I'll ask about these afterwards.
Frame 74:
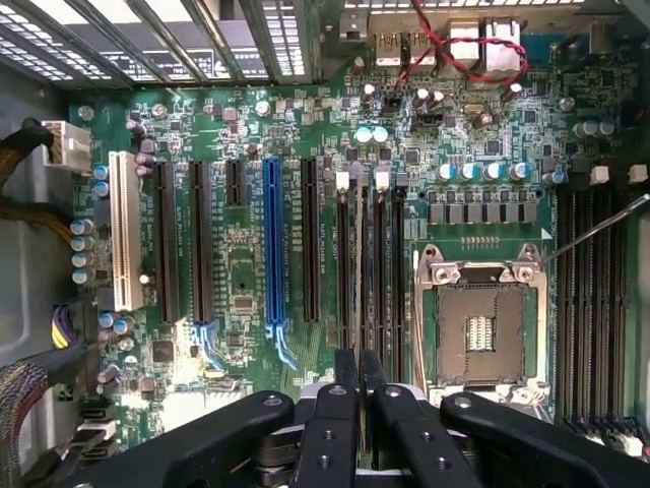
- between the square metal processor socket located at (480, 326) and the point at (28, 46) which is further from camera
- The square metal processor socket located at (480, 326), by depth.
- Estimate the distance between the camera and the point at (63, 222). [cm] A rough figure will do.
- That's 22 centimetres.
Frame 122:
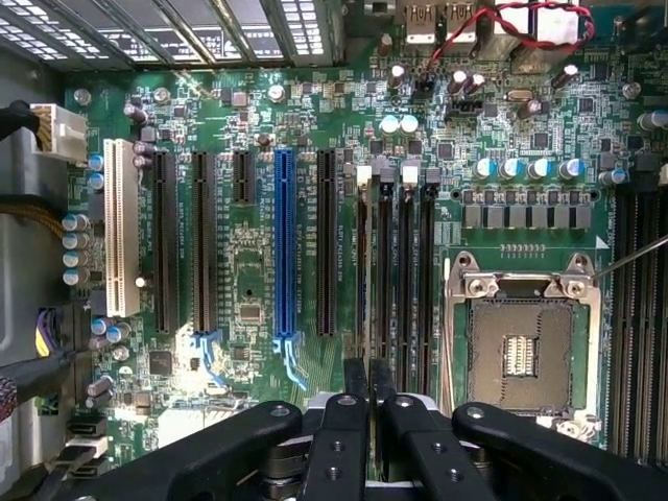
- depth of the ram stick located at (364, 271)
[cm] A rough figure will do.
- It's roughly 20 centimetres from the lens.
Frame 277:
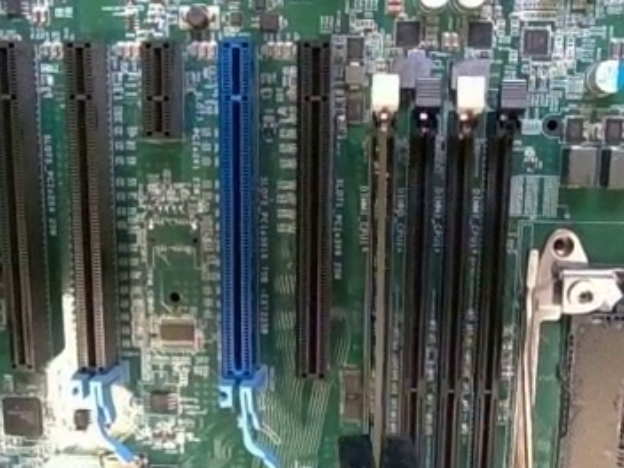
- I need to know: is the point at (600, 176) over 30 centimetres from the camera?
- no
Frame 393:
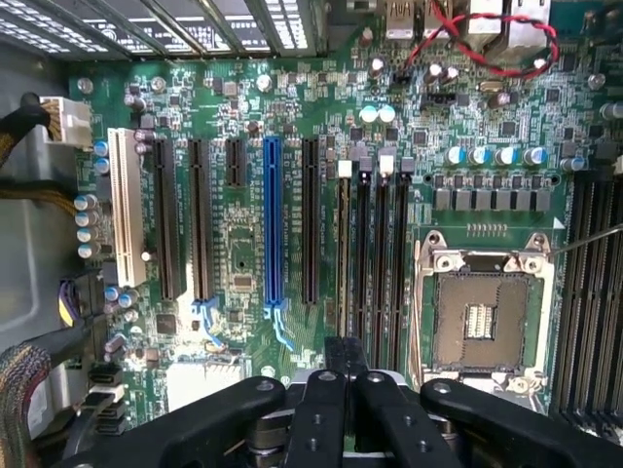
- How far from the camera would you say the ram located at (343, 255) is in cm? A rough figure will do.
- It's roughly 21 centimetres from the lens.
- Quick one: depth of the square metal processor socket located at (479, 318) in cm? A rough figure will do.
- I'd estimate 21 centimetres.
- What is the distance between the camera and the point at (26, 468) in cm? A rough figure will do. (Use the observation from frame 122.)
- 20 centimetres from the camera.
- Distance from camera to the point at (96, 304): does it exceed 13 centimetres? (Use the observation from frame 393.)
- yes
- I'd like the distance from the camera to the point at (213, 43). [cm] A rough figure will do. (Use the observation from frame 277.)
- I'd say 19 centimetres.
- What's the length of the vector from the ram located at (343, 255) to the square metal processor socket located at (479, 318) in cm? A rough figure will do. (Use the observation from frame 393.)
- About 8 centimetres apart.
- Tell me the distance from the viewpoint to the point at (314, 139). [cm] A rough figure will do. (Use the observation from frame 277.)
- The camera is 18 centimetres from the point at (314, 139).
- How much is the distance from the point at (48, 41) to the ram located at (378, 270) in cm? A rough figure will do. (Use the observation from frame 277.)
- It's about 11 centimetres.
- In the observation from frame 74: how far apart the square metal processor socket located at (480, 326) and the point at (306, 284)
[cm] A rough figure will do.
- Estimated: 10 centimetres.
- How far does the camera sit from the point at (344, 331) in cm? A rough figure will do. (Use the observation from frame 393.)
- 22 centimetres from the camera.
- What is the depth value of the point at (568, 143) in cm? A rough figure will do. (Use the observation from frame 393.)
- 20 centimetres, roughly.
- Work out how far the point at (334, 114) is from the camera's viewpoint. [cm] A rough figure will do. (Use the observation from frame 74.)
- 22 centimetres or so.
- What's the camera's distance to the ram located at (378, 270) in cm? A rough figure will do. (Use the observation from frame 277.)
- Somewhere near 19 centimetres.
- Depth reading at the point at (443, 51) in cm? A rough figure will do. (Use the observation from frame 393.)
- Approximately 19 centimetres.
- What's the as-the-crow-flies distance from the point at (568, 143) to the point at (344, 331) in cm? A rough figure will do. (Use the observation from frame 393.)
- Around 15 centimetres.
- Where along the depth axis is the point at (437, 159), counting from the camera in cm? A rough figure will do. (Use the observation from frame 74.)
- 22 centimetres, roughly.
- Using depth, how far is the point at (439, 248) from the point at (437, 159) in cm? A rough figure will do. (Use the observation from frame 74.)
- I get 5 centimetres.
